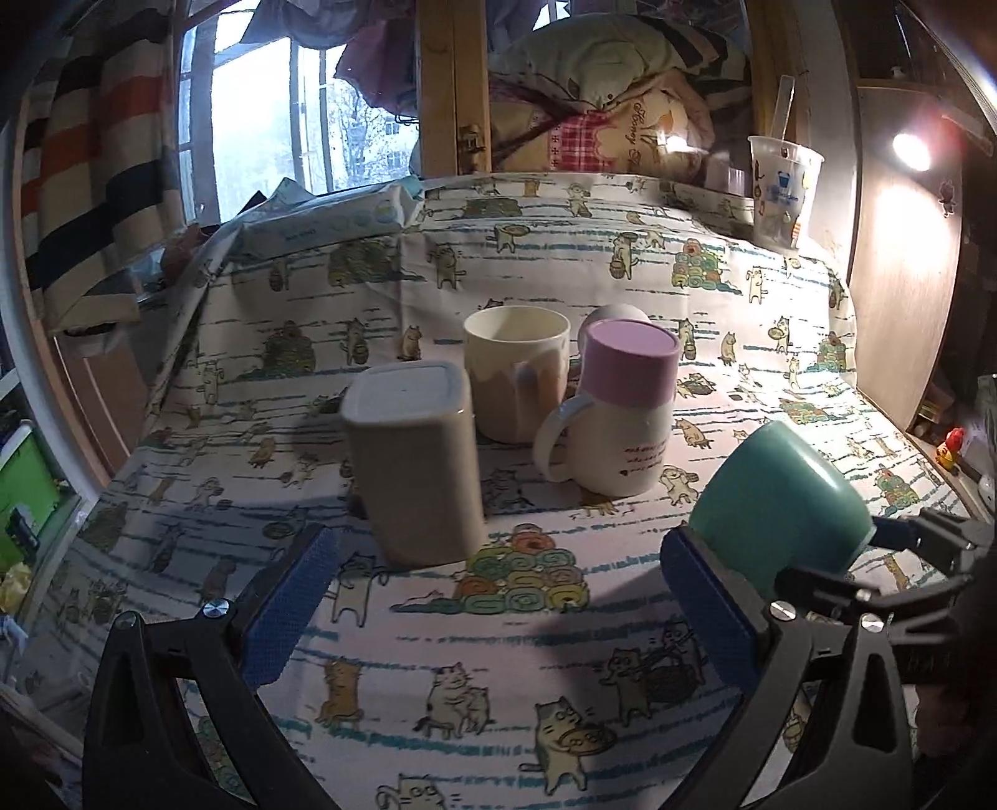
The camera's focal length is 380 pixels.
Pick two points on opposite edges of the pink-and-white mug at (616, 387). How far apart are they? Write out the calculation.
True size ≈ 12.1 cm
Opposite edges: (589, 490), (634, 320)
Size in the image = √((634 - 589)² + (490 - 320)²) = 176 px
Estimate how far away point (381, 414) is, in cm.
16.9
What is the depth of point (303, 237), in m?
0.355
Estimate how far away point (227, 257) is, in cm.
35.1
